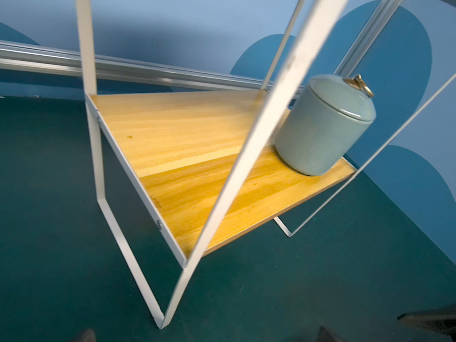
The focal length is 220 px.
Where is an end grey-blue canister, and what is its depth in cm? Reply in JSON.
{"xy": [333, 113], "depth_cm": 20.4}
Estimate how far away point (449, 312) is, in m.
0.232
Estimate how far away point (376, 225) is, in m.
0.530
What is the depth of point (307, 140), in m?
0.228
